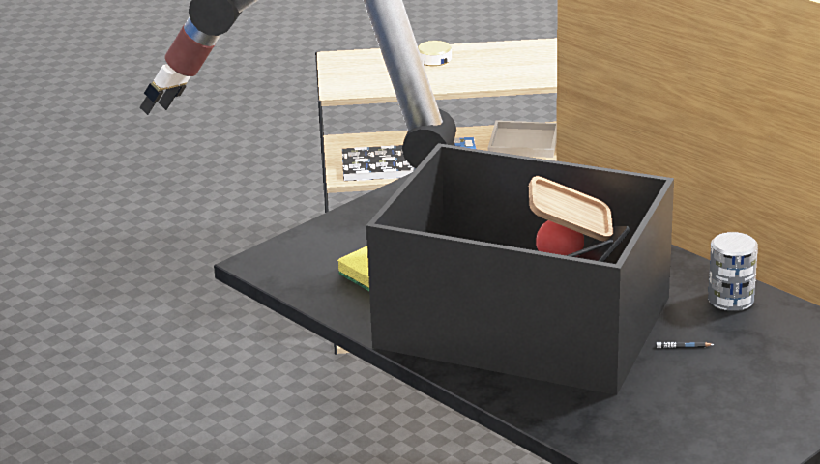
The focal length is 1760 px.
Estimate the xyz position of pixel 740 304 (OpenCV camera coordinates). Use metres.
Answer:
(0.531, 0.117, 2.822)

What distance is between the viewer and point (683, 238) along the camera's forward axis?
11.301 feet

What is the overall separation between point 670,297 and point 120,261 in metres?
2.417

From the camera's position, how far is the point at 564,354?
8.651 feet

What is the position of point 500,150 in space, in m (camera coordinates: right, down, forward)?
(0.225, -0.204, 4.374)

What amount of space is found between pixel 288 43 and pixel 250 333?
195.5cm

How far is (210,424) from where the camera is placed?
423.2 centimetres

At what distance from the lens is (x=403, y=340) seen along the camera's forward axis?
2.743m

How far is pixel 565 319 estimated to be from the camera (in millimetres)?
2607

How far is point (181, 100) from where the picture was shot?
590.4cm

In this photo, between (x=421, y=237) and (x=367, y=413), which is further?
(x=367, y=413)

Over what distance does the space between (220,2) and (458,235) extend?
0.578 meters

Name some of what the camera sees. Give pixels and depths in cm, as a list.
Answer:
- can [732, 272]: 279.2 cm

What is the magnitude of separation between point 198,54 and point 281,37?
327.7 centimetres

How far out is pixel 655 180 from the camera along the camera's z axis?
2774mm

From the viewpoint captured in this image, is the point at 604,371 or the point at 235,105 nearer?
the point at 604,371

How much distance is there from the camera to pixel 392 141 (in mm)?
4471

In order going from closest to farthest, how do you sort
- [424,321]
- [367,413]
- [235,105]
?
[424,321], [367,413], [235,105]
